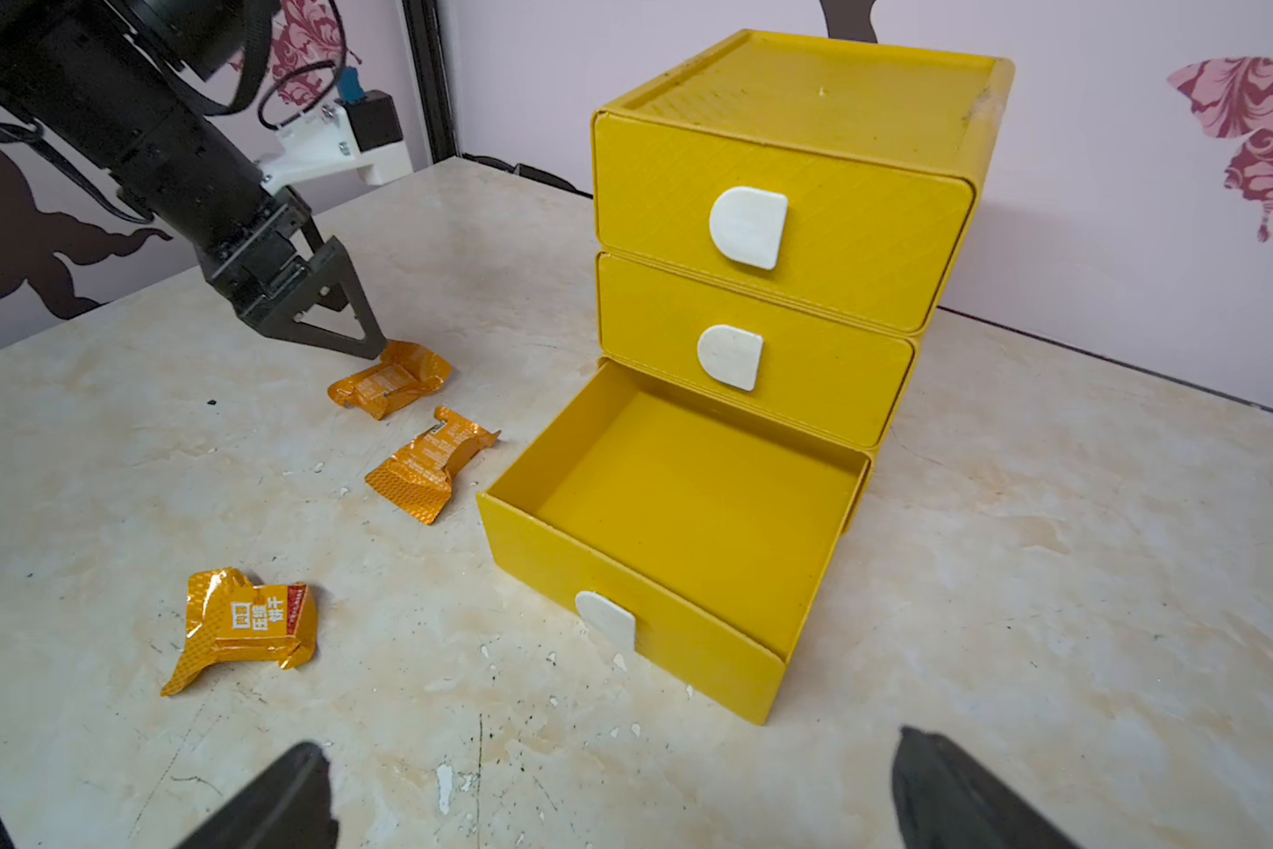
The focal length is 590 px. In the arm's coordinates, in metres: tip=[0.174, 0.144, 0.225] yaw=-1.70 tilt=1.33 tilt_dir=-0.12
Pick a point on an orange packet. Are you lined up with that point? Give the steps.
Orange packet: pixel (412, 478)
Where the gripper would land, going straight down: below the image
Error right in the image ~ -0.154 m
Error up in the image ~ 0.262 m
Image right, in the arm's axes = (cos(yaw), sin(yaw)) = (cos(-1.70), sin(-1.70)) = (-0.129, -0.992)
Image up, in the arm's axes = (-sin(yaw), cos(yaw)) = (0.992, -0.129)
Move = error right * image right + error up * image up = -0.154 * (-0.129, -0.992) + 0.262 * (0.992, -0.129) = (0.280, 0.119) m
New position = tip + move = (0.174, 0.144) + (0.280, 0.119) = (0.454, 0.263) m
Distance to move = sqrt(0.280**2 + 0.119**2) = 0.304 m
Lined up (within 0.02 m)? 0.304 >= 0.02, so no
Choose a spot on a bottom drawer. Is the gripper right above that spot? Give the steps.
Bottom drawer: pixel (669, 503)
Where the gripper would land, going straight down: below the image
Error right in the image ~ 0.029 m
Error up in the image ~ 0.249 m
Image right, in the arm's axes = (cos(yaw), sin(yaw)) = (cos(-1.70), sin(-1.70)) = (-0.129, -0.992)
Image up, in the arm's axes = (-sin(yaw), cos(yaw)) = (0.992, -0.129)
Move = error right * image right + error up * image up = 0.029 * (-0.129, -0.992) + 0.249 * (0.992, -0.129) = (0.243, -0.061) m
New position = tip + move = (0.174, 0.144) + (0.243, -0.061) = (0.417, 0.083) m
Distance to move = sqrt(0.243**2 + (-0.061)**2) = 0.251 m
Lined up (within 0.02 m)? 0.251 >= 0.02, so no
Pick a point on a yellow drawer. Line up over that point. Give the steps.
Yellow drawer: pixel (792, 162)
Where the gripper would land, going straight down: below the image
Error right in the image ~ 0.079 m
Error up in the image ~ 0.249 m
Image right, in the arm's axes = (cos(yaw), sin(yaw)) = (cos(-1.70), sin(-1.70)) = (-0.129, -0.992)
Image up, in the arm's axes = (-sin(yaw), cos(yaw)) = (0.992, -0.129)
Move = error right * image right + error up * image up = 0.079 * (-0.129, -0.992) + 0.249 * (0.992, -0.129) = (0.237, -0.110) m
New position = tip + move = (0.174, 0.144) + (0.237, -0.110) = (0.411, 0.034) m
Distance to move = sqrt(0.237**2 + (-0.110)**2) = 0.261 m
Lined up before moving (within 0.02 m)? 0.261 >= 0.02, so no
